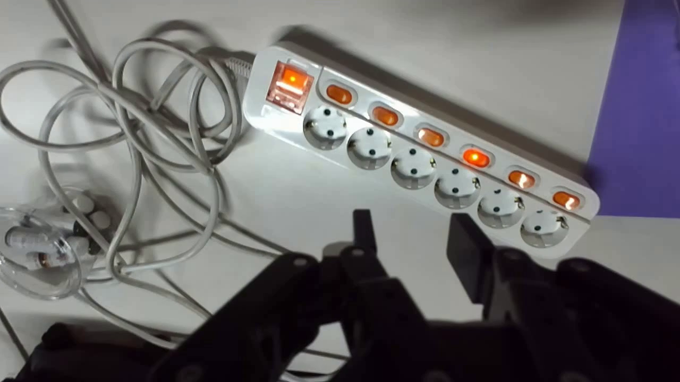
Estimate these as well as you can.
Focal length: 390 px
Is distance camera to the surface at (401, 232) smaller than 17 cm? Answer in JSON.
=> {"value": false}
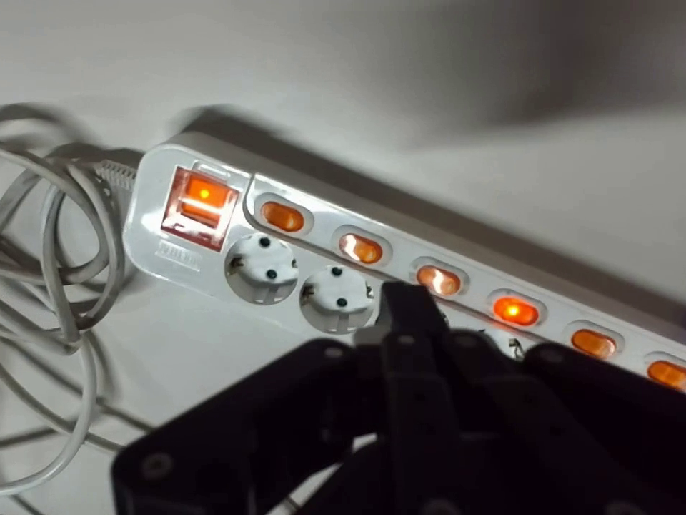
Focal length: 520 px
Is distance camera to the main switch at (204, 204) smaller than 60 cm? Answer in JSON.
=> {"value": true}
